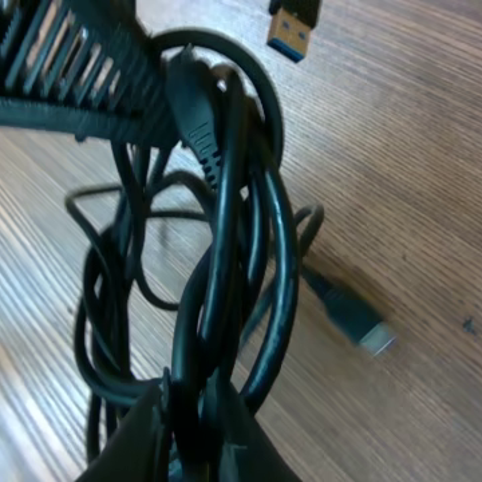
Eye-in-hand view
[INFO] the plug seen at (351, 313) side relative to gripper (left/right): right
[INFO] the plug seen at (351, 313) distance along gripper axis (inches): 5
